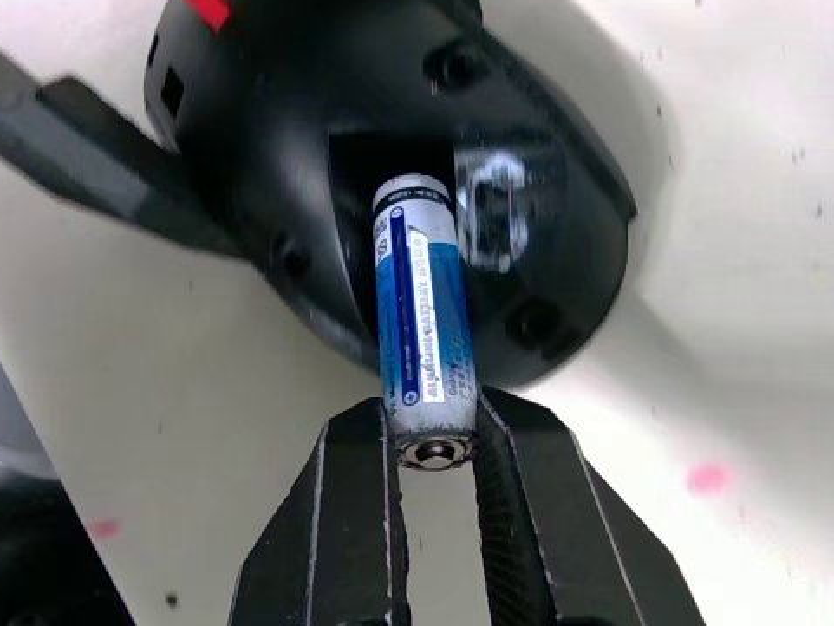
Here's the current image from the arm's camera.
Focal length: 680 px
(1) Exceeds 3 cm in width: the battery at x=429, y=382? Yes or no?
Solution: No
